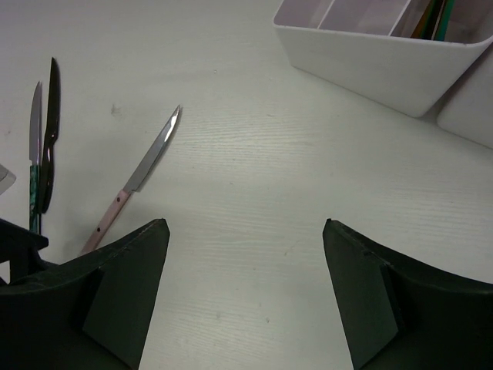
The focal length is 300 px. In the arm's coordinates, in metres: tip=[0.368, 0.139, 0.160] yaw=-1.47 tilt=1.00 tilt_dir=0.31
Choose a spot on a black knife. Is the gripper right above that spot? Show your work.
Black knife: pixel (51, 132)
Where the gripper would land: (296, 221)
Gap right in the image ≈ -0.326 m
Gap up in the image ≈ 0.119 m
Image right, in the arm's axes = (cos(yaw), sin(yaw)) = (cos(-1.47), sin(-1.47)) = (0.101, -0.995)
Image up, in the arm's axes = (-sin(yaw), cos(yaw)) = (0.995, 0.101)
Move = gap right * image right + gap up * image up = -0.326 * (0.101, -0.995) + 0.119 * (0.995, 0.101) = (0.085, 0.336) m
Target = tip + move = (0.368, 0.139) + (0.085, 0.336) = (0.453, 0.475) m
Length of the move = sqrt(0.085^2 + 0.336^2) = 0.347 m
Lined up (within 0.02 m)? 0.347 >= 0.02, so no
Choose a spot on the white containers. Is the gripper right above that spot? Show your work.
White containers: pixel (370, 65)
Where the gripper would land: (296, 221)
Gap right in the image ≈ 0.069 m
Gap up in the image ≈ 0.113 m
Image right, in the arm's axes = (cos(yaw), sin(yaw)) = (cos(-1.47), sin(-1.47)) = (0.101, -0.995)
Image up, in the arm's axes = (-sin(yaw), cos(yaw)) = (0.995, 0.101)
Move = gap right * image right + gap up * image up = 0.069 * (0.101, -0.995) + 0.113 * (0.995, 0.101) = (0.119, -0.057) m
Target = tip + move = (0.368, 0.139) + (0.119, -0.057) = (0.487, 0.082) m
Length of the move = sqrt(0.119^2 + (-0.057)^2) = 0.132 m
Lined up (within 0.02 m)? 0.132 >= 0.02, so no
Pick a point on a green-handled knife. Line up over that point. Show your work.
Green-handled knife: pixel (33, 166)
Where the gripper would land: (296, 221)
Gap right in the image ≈ -0.352 m
Gap up in the image ≈ 0.075 m
Image right, in the arm's axes = (cos(yaw), sin(yaw)) = (cos(-1.47), sin(-1.47)) = (0.101, -0.995)
Image up, in the arm's axes = (-sin(yaw), cos(yaw)) = (0.995, 0.101)
Move = gap right * image right + gap up * image up = -0.352 * (0.101, -0.995) + 0.075 * (0.995, 0.101) = (0.039, 0.358) m
Target = tip + move = (0.368, 0.139) + (0.039, 0.358) = (0.407, 0.497) m
Length of the move = sqrt(0.039^2 + 0.358^2) = 0.360 m
Lined up before moving (within 0.02 m)? 0.360 >= 0.02, so no
